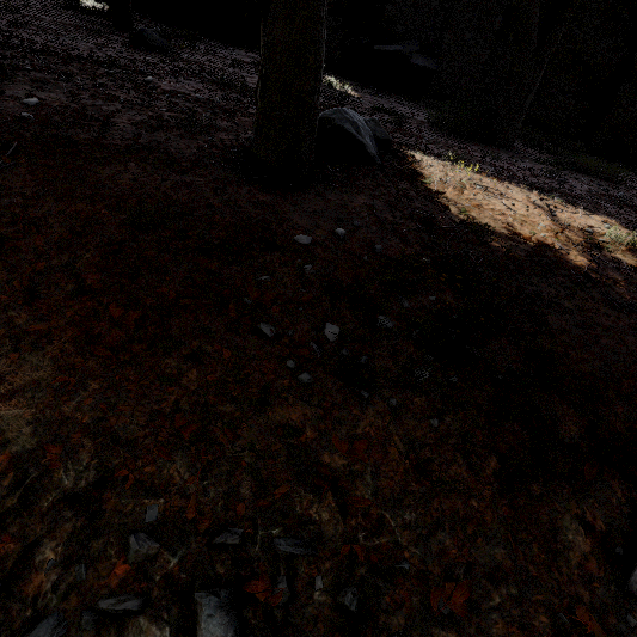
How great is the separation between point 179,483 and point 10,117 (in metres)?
3.58

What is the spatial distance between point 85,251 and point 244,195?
4.30ft

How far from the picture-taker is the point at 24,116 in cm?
324

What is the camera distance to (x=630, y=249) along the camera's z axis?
4.25 meters

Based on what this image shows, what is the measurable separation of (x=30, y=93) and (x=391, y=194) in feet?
12.2

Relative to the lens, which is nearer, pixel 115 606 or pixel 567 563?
pixel 115 606

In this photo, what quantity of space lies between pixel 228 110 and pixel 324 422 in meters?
4.84

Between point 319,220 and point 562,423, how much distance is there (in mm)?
2106

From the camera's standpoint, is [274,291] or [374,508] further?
[274,291]

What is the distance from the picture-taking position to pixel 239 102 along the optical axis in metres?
5.58

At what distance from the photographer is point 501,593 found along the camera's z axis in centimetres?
156

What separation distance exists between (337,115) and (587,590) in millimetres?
4572

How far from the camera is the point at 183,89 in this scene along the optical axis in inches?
219

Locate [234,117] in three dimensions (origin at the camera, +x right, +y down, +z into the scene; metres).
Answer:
(-1.09, -2.57, 4.93)

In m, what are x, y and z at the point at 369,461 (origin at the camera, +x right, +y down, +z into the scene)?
(0.24, 0.67, 1.78)

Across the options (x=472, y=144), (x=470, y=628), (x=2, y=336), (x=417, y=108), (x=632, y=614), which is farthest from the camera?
(x=417, y=108)

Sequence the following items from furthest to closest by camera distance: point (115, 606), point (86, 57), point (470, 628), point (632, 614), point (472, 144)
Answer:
1. point (472, 144)
2. point (86, 57)
3. point (632, 614)
4. point (470, 628)
5. point (115, 606)

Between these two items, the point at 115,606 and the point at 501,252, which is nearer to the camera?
the point at 115,606

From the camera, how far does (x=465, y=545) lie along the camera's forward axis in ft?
5.38

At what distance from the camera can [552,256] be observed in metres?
3.63

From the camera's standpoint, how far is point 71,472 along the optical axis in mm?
1510

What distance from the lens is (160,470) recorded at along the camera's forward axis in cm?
158

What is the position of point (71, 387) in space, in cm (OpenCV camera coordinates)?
(-113, 32, 168)
